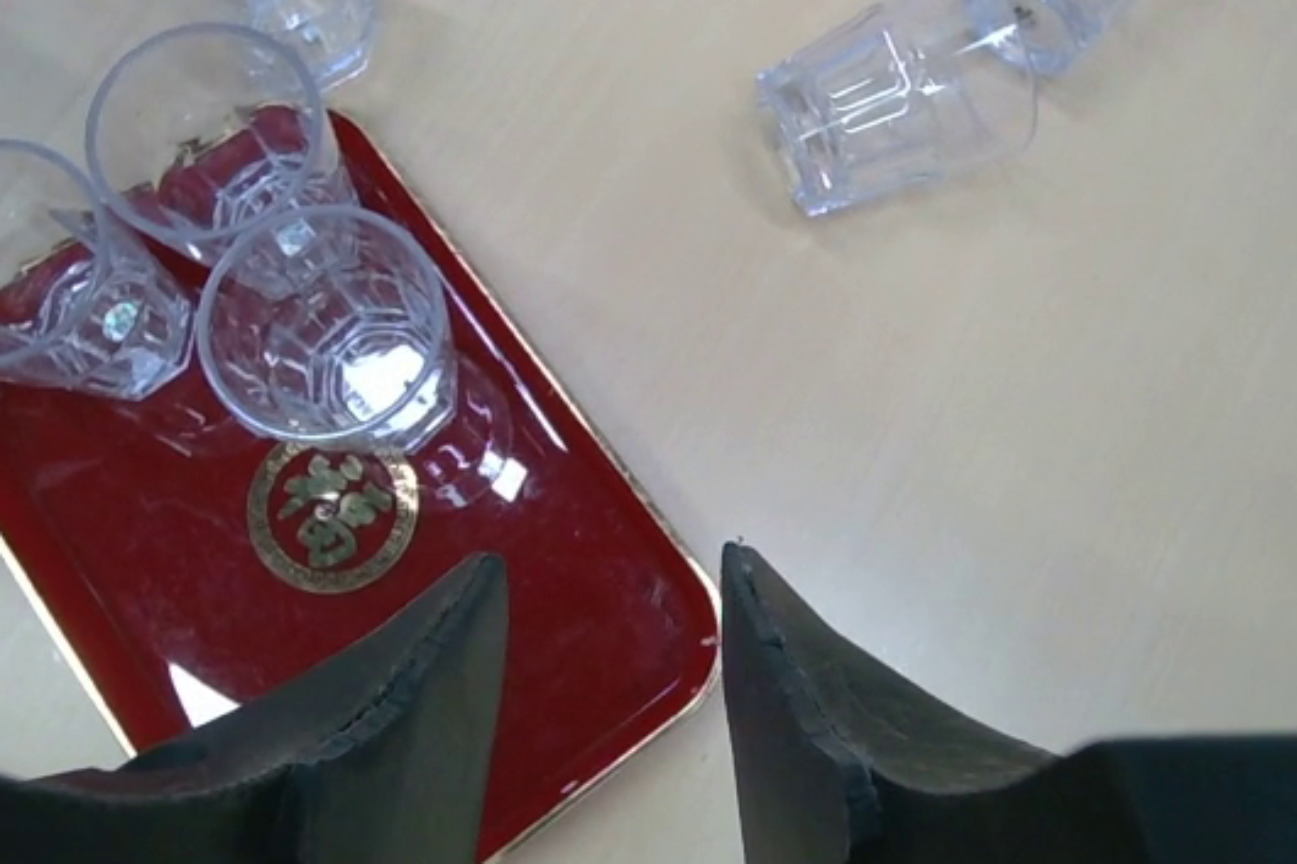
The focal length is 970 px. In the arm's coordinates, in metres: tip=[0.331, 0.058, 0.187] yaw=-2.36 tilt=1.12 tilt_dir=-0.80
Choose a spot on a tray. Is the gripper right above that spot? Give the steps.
Tray: pixel (104, 495)
Going straight down, the gripper lands at: (625, 633)
Offset right in the picture ≈ -0.167 m
Offset up in the picture ≈ 0.045 m
Picture right, in the arm's axes = (cos(yaw), sin(yaw)) = (cos(-2.36), sin(-2.36)) = (-0.710, -0.704)
Picture up, in the arm's axes = (-sin(yaw), cos(yaw)) = (0.704, -0.710)
Move = offset right · picture right + offset up · picture up = -0.167 · (-0.710, -0.704) + 0.045 · (0.704, -0.710) = (0.150, 0.086) m
Goal = tip + move = (0.331, 0.058) + (0.150, 0.086) = (0.481, 0.144) m
Length of the move = √(0.150² + 0.086²) = 0.173 m
Lined up (within 0.02 m)? 0.173 ≥ 0.02, so no
